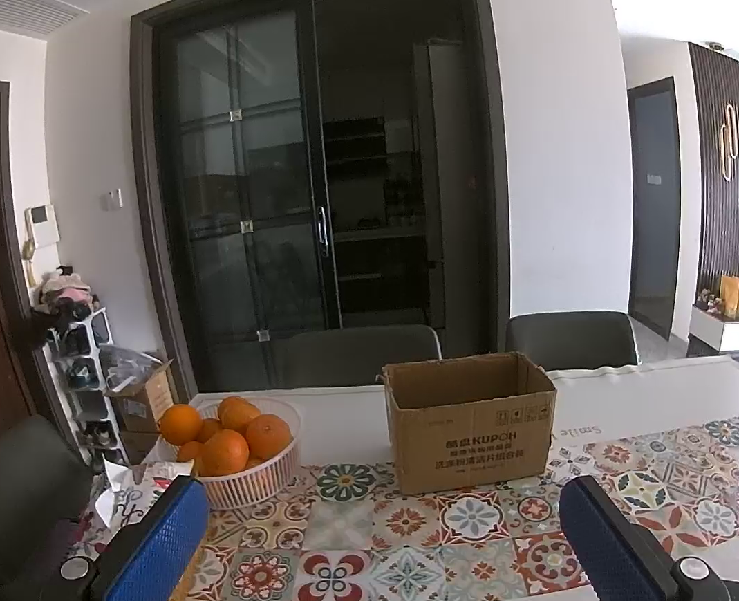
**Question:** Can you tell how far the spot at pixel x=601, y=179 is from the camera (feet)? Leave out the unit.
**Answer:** 5.2

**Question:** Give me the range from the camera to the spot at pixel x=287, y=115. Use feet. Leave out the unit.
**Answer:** 5.5

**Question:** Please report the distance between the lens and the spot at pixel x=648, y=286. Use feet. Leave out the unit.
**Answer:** 10.6

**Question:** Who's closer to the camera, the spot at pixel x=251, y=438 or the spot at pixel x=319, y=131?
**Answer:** spot at pixel x=251, y=438

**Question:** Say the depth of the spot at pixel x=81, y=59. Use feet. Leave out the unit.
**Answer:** 4.9

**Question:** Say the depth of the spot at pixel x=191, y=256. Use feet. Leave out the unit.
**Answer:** 6.1

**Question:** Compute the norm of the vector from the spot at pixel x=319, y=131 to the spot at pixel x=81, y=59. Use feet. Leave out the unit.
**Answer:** 4.4

